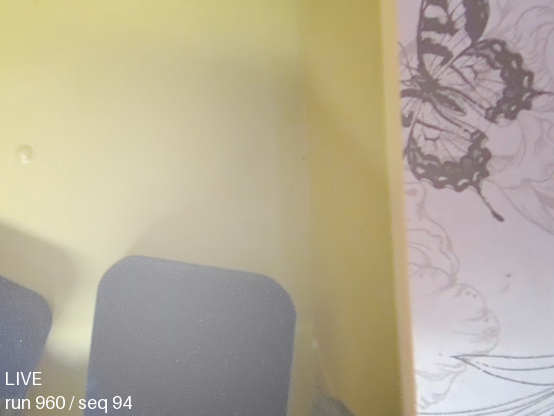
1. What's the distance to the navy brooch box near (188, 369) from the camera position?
It's roughly 122 mm from the lens.
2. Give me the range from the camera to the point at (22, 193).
Maybe 127 mm.
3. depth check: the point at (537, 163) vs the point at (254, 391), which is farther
Probably the point at (537, 163).
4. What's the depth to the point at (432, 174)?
It's about 163 mm away.
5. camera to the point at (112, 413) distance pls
It's roughly 117 mm from the lens.
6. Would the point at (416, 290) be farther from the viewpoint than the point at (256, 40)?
yes
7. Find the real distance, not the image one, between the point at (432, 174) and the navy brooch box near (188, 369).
Just about 104 mm.
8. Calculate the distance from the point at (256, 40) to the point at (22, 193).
Estimated: 96 mm.
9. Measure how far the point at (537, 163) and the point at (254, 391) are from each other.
Somewhere around 123 mm.
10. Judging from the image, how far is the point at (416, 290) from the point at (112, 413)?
Close to 110 mm.
